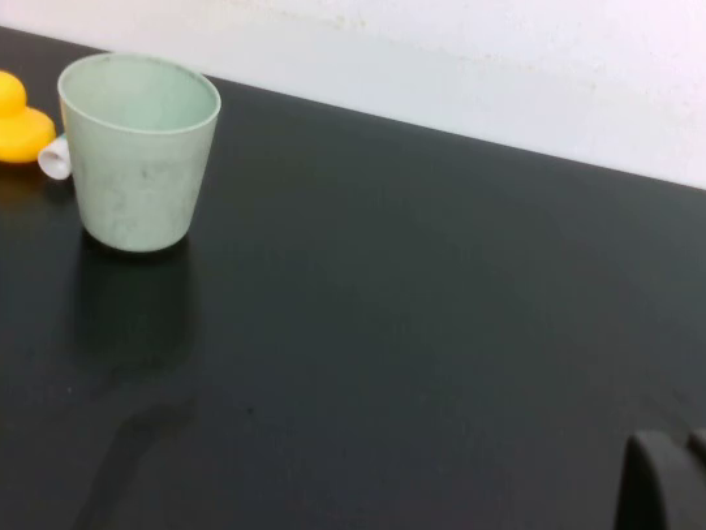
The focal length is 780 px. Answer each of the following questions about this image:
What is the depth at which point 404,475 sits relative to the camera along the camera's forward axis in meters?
0.371

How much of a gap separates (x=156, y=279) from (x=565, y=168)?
36.3 cm

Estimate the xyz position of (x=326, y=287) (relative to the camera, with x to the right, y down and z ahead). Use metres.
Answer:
(-0.016, 0.013, 0.463)

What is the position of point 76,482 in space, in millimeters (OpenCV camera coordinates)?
(-115, 91, 330)

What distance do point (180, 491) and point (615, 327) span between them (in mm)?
293

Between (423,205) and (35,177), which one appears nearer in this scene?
(35,177)

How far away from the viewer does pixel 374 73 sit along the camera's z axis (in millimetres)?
636

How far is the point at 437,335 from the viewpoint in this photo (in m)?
0.453

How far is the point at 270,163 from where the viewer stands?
552mm

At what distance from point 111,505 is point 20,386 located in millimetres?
77

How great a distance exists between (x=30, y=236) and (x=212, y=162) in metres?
0.138

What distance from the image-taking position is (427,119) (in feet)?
2.159

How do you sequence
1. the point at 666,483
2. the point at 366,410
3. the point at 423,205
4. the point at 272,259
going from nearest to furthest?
1. the point at 666,483
2. the point at 366,410
3. the point at 272,259
4. the point at 423,205

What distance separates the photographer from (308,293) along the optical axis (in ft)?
1.494

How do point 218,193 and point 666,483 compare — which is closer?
point 666,483

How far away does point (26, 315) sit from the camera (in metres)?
0.395

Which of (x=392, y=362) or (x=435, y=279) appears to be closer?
(x=392, y=362)

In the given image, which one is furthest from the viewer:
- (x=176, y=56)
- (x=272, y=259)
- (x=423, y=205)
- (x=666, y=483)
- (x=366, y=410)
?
(x=176, y=56)

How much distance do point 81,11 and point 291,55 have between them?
0.163 m

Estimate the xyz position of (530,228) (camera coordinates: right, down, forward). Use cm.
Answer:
(12.7, -2.6, 56.4)

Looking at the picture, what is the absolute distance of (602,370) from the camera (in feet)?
1.514

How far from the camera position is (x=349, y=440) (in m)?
0.379

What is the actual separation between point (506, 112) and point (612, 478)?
34.5 centimetres
